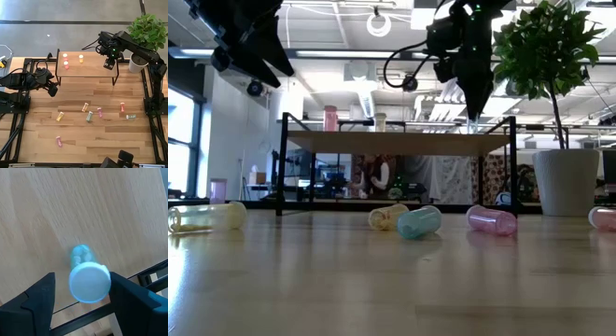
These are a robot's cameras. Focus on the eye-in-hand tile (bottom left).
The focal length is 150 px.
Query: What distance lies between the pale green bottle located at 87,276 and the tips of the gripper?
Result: 20 millimeters
